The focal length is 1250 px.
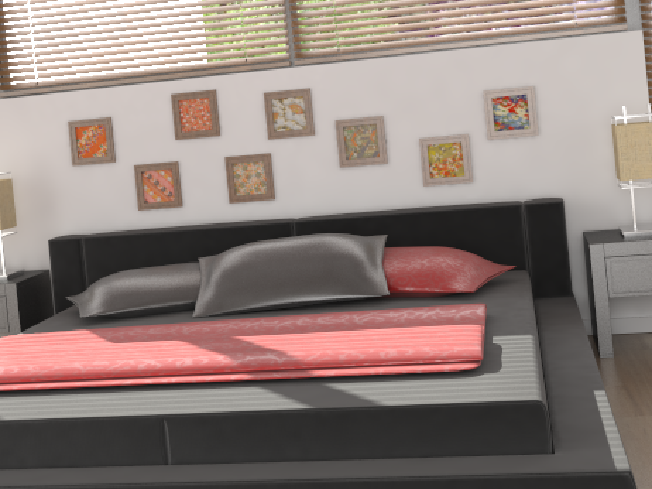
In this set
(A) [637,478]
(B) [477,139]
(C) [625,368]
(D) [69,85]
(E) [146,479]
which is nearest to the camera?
(E) [146,479]

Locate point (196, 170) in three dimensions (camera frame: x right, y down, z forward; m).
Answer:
(-0.56, -0.32, 5.40)

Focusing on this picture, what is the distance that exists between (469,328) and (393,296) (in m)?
0.98

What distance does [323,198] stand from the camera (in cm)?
534

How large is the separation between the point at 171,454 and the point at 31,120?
2728 mm

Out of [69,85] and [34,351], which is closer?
[34,351]

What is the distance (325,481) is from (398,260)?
1.84 meters

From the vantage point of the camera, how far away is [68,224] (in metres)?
5.51

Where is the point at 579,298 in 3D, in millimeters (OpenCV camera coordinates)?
(1015, 213, 5251)

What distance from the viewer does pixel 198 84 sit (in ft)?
17.6

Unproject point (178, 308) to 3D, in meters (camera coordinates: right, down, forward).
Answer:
(-0.55, 0.24, 4.72)

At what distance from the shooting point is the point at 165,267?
4.89 metres

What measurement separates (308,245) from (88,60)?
1.73 m

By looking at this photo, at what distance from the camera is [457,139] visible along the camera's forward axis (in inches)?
206

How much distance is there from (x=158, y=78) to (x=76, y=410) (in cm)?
266

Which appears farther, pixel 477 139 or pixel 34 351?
pixel 477 139

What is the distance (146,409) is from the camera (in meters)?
3.22

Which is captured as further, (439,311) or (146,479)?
(439,311)

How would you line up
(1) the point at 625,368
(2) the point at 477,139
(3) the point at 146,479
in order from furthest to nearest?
(2) the point at 477,139
(1) the point at 625,368
(3) the point at 146,479

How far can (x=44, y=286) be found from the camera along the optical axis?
543 centimetres

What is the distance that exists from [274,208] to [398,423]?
242cm

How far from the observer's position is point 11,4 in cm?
571

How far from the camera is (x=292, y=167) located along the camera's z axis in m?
5.34
